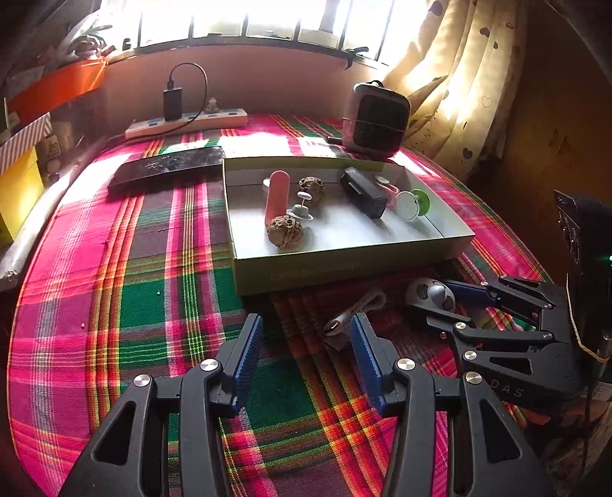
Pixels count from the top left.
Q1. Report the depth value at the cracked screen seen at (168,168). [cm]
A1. Relative to the camera, the cracked screen seen at (168,168) sits at a depth of 23.6 centimetres.

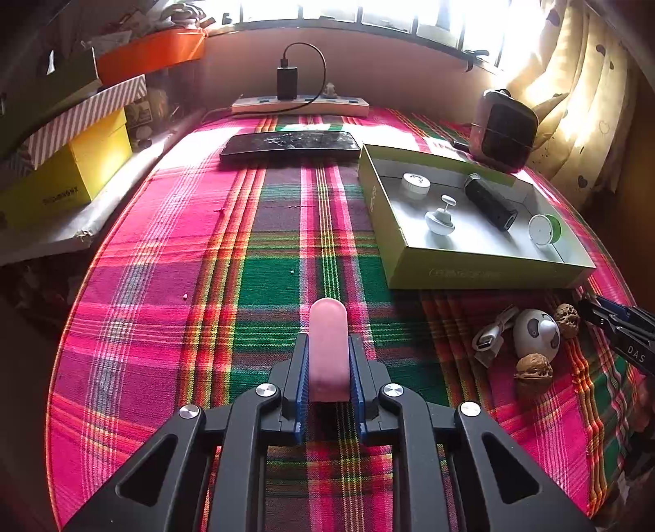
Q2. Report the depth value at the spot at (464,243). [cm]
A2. Relative to the camera, the spot at (464,243) sits at a depth of 19.0 centimetres.

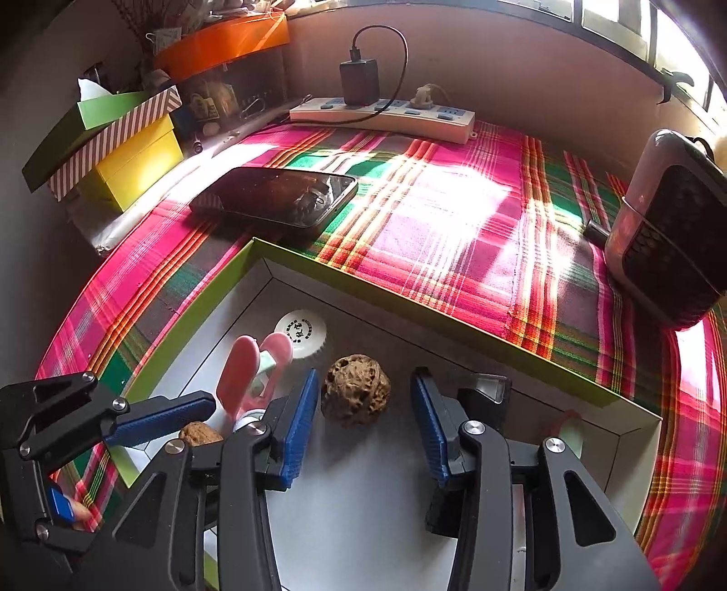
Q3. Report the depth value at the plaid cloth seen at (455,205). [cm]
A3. Relative to the camera, the plaid cloth seen at (455,205) sits at a depth of 20.5 centimetres.

